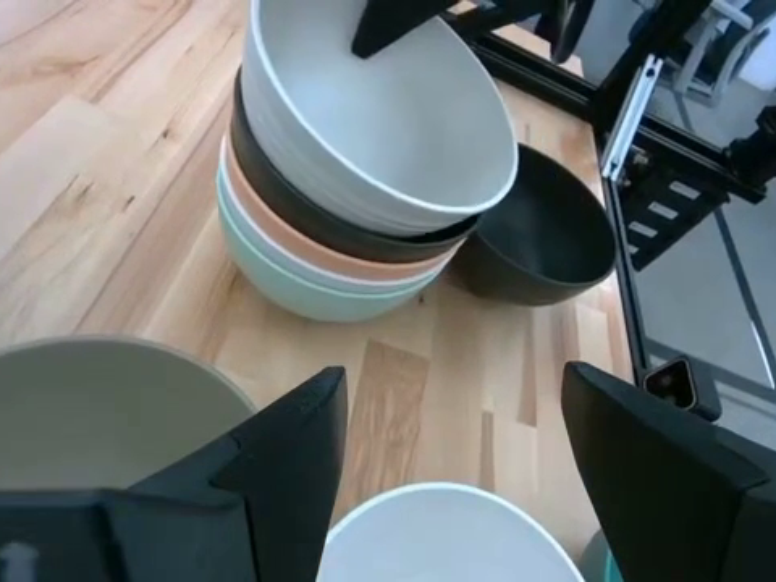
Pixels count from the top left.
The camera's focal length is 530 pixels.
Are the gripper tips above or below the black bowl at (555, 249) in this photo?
Below

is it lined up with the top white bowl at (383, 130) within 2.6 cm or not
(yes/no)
No

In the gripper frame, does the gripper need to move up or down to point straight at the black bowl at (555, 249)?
Down

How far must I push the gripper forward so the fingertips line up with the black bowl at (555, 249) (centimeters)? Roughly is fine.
35 cm

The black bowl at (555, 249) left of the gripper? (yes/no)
No

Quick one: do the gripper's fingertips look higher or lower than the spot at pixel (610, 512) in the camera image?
Higher

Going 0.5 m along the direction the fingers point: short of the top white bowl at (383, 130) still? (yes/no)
No

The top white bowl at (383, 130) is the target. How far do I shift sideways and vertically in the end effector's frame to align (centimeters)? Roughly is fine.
2 cm to the left, then 4 cm up

